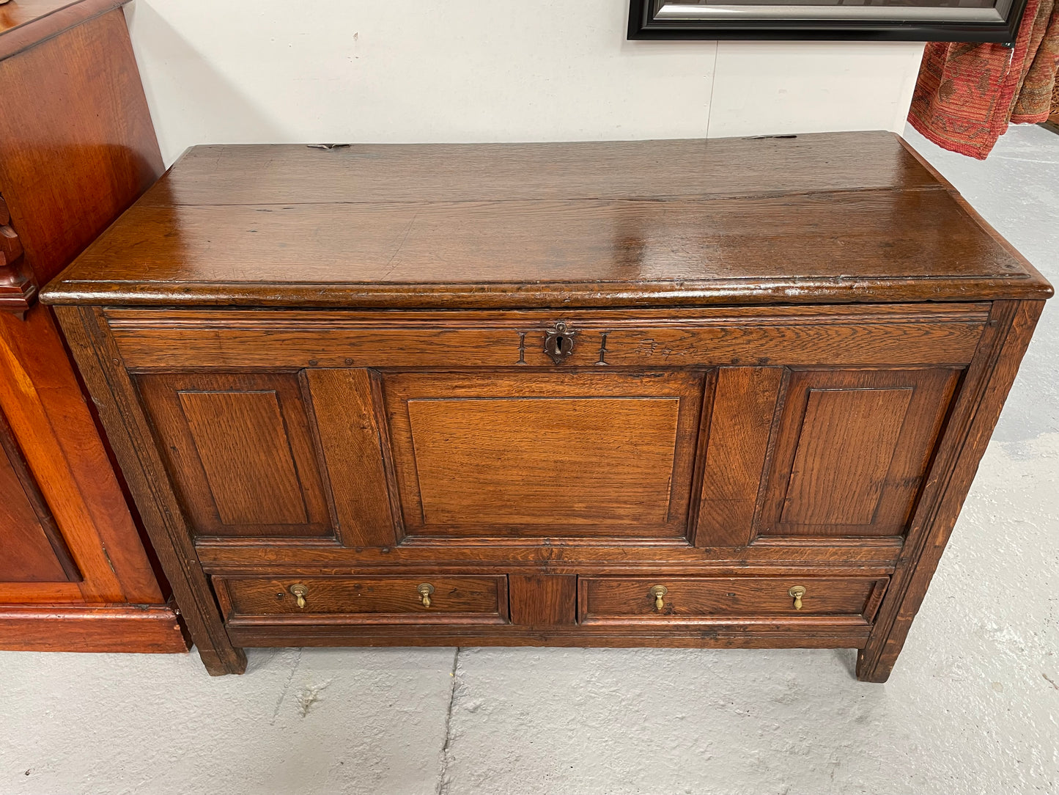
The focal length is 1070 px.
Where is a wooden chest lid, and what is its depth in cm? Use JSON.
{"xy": [547, 229], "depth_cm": 150.1}
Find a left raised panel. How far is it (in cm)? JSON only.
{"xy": [240, 452], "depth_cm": 154.2}
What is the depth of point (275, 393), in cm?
148.5
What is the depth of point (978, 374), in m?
1.442
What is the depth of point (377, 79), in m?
1.742
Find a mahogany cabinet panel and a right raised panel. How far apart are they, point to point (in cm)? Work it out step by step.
Mahogany cabinet panel: at (545, 452), depth ~ 153.5 cm
Right raised panel: at (854, 450), depth ~ 151.9 cm
Difference across the image ~ 43.8 cm
Depth difference = 153.5 - 151.9 = 1.6 cm
Straight-line distance = sqrt(difference across the image**2 + depth difference**2) = sqrt(43.8**2 + 1.6**2) = 43.8 cm
